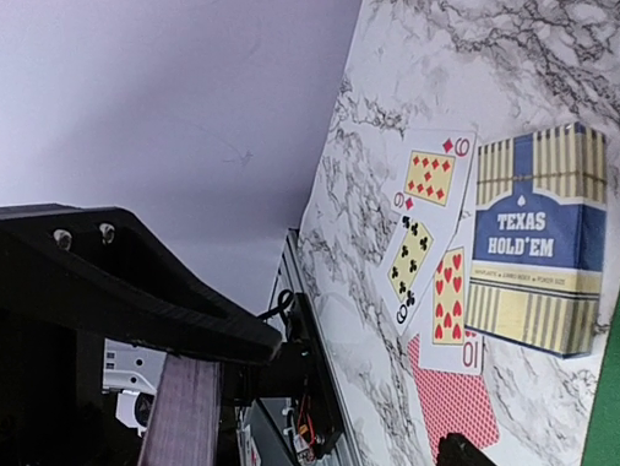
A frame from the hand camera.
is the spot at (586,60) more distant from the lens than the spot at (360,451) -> no
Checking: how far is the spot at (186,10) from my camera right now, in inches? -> 16.5 in
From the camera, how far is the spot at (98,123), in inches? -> 18.6 in
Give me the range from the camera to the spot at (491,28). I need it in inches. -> 8.4 in
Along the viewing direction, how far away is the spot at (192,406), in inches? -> 3.2 in
